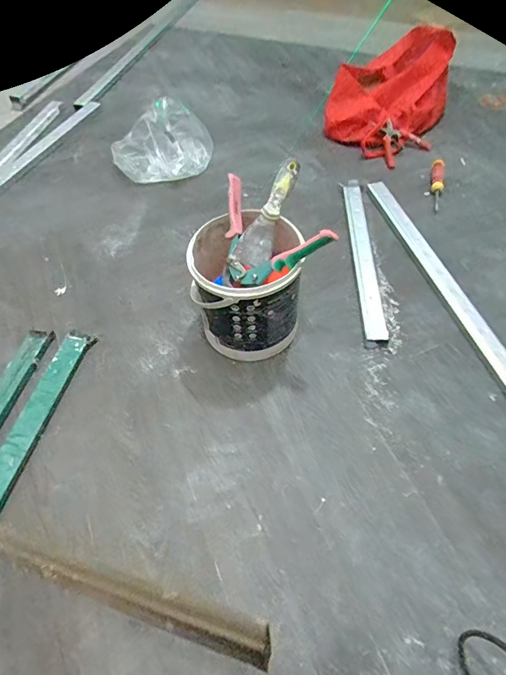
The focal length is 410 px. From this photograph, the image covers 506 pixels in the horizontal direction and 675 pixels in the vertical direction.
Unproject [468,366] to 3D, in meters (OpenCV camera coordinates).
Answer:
(0.368, 0.049, 0.706)

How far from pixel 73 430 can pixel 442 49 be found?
1.200 metres

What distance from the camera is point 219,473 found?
623 mm

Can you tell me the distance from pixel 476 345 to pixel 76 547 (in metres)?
0.709

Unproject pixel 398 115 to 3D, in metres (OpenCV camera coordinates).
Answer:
(0.401, -0.611, 1.132)

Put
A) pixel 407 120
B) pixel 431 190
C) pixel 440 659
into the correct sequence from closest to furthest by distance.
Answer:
pixel 440 659 < pixel 431 190 < pixel 407 120

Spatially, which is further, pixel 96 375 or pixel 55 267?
pixel 55 267

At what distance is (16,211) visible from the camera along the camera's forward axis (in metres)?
1.008

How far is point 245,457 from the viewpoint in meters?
0.635

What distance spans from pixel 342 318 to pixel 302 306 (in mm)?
78

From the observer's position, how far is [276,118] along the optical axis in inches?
47.74

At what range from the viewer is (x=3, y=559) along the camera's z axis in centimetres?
54.5

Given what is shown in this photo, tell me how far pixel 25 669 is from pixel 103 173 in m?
1.006

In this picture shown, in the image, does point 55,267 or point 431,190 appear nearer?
point 55,267

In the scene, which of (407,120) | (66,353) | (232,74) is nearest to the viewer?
(66,353)

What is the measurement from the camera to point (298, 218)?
930 millimetres

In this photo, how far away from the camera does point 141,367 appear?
731 millimetres

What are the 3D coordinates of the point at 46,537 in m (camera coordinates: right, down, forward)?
(-0.284, 0.275, 0.568)

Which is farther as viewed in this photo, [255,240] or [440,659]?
[255,240]

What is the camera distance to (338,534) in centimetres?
57.6

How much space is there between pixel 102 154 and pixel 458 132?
3.009 feet

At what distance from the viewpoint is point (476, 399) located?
2.216ft

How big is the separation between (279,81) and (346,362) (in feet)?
3.308
